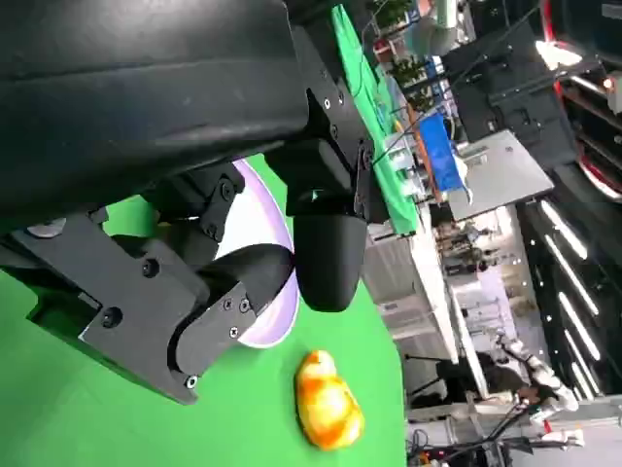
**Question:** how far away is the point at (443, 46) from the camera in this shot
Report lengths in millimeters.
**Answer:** 1592 millimeters

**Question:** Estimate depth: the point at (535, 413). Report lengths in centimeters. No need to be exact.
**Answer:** 218 centimeters

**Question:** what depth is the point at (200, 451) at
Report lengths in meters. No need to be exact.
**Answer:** 0.26 meters

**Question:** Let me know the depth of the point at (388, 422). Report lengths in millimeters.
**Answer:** 631 millimeters

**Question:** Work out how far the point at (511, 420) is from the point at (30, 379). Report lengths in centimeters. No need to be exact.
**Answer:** 265 centimeters

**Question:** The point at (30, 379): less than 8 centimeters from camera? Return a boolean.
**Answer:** False

